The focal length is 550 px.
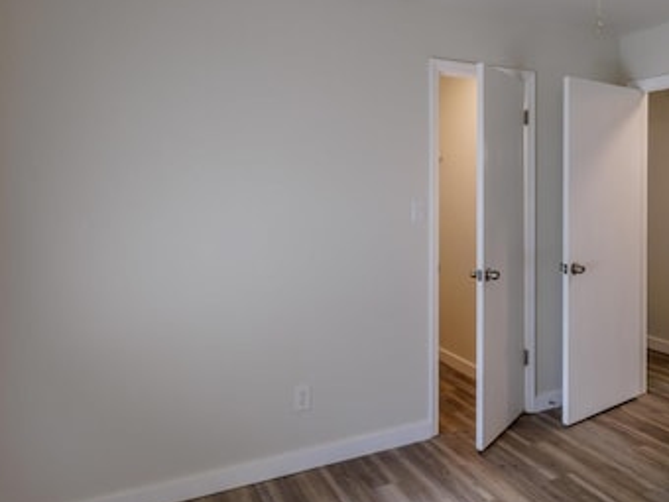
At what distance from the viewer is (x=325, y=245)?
2.88 m

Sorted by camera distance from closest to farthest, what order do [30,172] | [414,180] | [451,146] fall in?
1. [30,172]
2. [414,180]
3. [451,146]

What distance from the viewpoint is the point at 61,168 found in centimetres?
247

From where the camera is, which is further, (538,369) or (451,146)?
(451,146)

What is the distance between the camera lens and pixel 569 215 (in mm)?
3024

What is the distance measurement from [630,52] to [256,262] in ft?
9.11

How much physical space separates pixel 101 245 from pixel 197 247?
1.22 feet

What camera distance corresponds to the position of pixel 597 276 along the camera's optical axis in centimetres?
317

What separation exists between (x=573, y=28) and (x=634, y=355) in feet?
7.20

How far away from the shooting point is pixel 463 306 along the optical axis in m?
4.17

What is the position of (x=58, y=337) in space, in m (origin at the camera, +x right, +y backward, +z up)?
(-1.07, -2.54, -0.33)

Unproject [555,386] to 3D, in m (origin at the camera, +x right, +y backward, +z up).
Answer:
(1.45, -3.49, -0.88)

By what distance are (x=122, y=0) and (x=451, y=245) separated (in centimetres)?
274

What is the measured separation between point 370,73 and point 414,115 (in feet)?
1.07

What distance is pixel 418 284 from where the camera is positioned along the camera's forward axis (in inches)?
121

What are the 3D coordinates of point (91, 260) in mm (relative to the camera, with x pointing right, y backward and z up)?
(-971, -2546, -22)

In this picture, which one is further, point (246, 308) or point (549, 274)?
point (549, 274)

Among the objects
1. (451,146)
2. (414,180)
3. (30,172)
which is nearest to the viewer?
(30,172)

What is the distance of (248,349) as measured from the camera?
2800mm

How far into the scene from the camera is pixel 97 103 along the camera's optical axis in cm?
249

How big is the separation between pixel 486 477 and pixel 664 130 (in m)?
3.15

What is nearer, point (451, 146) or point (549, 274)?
point (549, 274)

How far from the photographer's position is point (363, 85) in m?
2.84
